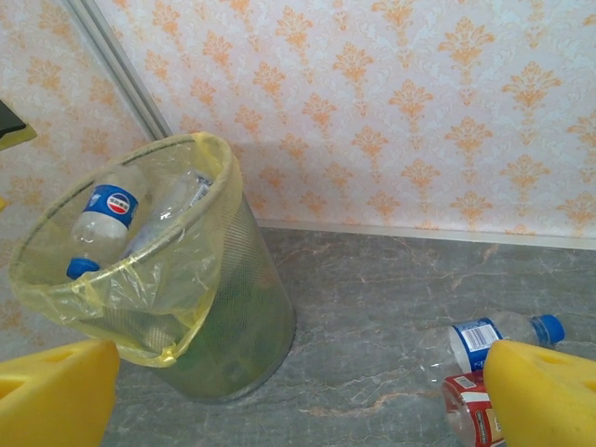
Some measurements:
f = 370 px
- approach-axis distance from fingertips to the translucent yellow bag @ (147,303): 18 centimetres
- the blue-capped bottle @ (100,230) left-right offset from the fingertips: 24 centimetres to the left
- sideways offset of the translucent yellow bag from fingertips: 13 centimetres to the left
- the blue-capped bottle @ (100,230) camera distance: 42 centimetres
